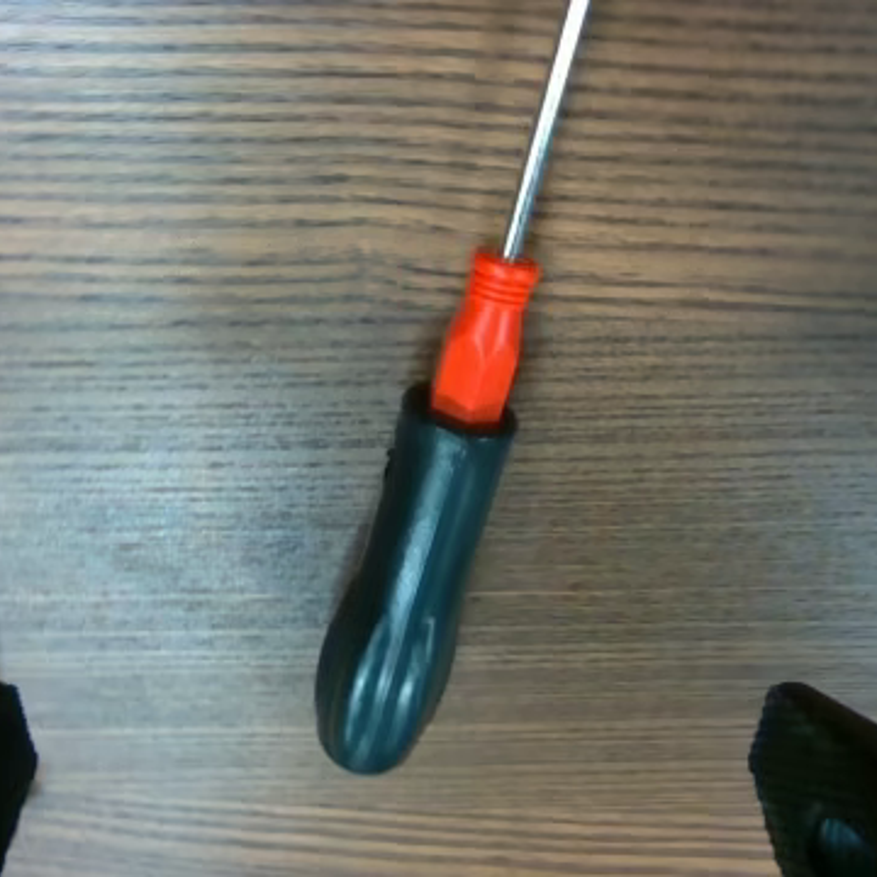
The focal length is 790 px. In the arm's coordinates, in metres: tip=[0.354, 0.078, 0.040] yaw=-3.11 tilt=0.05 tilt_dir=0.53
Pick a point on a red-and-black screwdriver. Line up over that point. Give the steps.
Red-and-black screwdriver: pixel (388, 646)
Where the gripper would land: (403, 552)
Offset right in the image ≈ -0.003 m
Offset up in the image ≈ -0.019 m
Image right, in the arm's axes = (cos(yaw), sin(yaw)) = (cos(-3.11), sin(-3.11)) = (-1.000, -0.032)
Image up, in the arm's axes = (-sin(yaw), cos(yaw)) = (0.032, -1.000)
Move = offset right × image right + offset up × image up = -0.003 × (-1.000, -0.032) + (-0.019) × (0.032, -1.000) = (0.002, 0.019) m
New position = tip + move = (0.354, 0.078) + (0.002, 0.019) = (0.356, 0.097) m
Distance to move = √(0.002² + 0.019²) = 0.019 m
Lined up before moving (within 0.02 m)? 0.019 < 0.02, so yes
